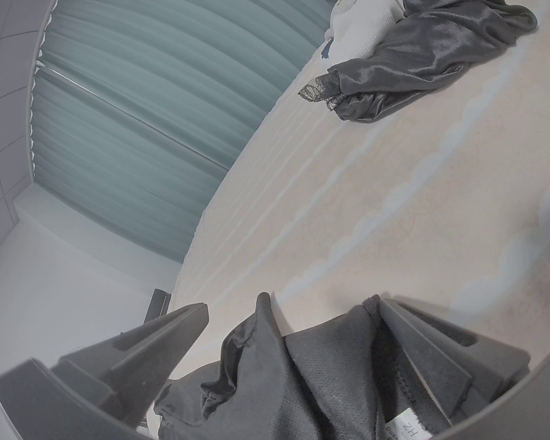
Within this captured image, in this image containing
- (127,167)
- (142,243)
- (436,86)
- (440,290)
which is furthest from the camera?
(142,243)

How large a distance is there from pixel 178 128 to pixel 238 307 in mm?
1646

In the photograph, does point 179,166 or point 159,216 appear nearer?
point 179,166

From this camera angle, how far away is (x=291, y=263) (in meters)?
0.19

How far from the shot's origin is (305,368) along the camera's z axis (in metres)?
0.10

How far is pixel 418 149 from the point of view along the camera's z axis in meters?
0.11

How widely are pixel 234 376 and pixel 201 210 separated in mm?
1955

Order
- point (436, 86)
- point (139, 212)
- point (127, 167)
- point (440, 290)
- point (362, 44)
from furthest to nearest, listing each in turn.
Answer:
point (139, 212) → point (127, 167) → point (362, 44) → point (436, 86) → point (440, 290)

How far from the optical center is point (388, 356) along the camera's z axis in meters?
0.07

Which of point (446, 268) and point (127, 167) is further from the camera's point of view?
point (127, 167)

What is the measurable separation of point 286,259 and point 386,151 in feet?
0.47

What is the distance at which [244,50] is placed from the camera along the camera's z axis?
41.30 inches

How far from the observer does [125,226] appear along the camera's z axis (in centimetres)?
200.3

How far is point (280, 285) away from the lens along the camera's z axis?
18.9 cm

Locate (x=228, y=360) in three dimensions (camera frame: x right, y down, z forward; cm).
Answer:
(-4.9, 14.5, 16.7)

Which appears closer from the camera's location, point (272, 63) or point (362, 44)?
point (362, 44)

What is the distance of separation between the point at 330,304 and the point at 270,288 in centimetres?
8.9

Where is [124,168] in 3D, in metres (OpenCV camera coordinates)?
(-1.518, -0.489, 1.565)

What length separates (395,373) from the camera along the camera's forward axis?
0.07m

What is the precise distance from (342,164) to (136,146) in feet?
6.43

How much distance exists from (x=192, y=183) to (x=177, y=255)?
1.17m

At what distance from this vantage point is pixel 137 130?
1363mm

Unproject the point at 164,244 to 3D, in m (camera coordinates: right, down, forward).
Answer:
(-1.420, 0.328, 2.250)
